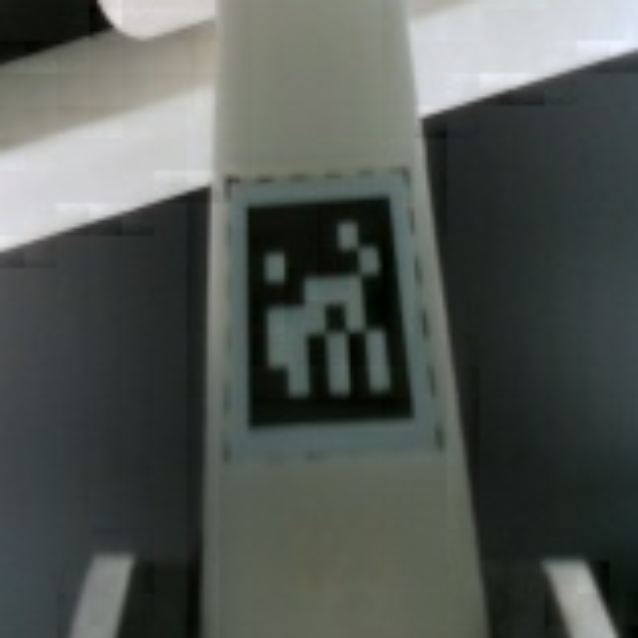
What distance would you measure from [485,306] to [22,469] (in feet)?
0.69

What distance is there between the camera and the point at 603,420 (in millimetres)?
323

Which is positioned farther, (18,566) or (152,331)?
(18,566)

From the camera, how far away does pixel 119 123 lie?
18.8 cm

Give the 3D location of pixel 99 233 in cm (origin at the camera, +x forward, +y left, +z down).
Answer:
(24.1, 8.4, -1.8)

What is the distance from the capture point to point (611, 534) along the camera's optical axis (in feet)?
1.20

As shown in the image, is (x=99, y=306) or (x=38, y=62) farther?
(x=99, y=306)

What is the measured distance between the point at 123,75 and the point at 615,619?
34.9cm

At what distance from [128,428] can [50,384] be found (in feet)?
0.12

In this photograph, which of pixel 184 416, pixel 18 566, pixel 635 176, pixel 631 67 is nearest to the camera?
pixel 631 67

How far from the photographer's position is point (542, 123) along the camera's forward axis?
245 mm

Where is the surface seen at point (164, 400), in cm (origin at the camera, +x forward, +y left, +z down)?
(28.2, 6.8, 2.0)

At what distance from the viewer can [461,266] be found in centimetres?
26.9

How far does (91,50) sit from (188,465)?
0.13m

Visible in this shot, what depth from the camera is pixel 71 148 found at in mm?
188

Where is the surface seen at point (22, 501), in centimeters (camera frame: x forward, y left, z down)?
(29.9, 13.9, 4.8)

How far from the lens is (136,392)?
0.911 feet

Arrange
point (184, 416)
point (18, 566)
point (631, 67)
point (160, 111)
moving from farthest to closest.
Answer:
1. point (18, 566)
2. point (184, 416)
3. point (631, 67)
4. point (160, 111)

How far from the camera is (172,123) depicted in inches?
7.49

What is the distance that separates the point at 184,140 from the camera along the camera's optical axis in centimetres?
19.3

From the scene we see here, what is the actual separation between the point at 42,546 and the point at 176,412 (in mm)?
87

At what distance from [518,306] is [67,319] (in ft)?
0.62

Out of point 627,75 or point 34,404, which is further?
point 34,404
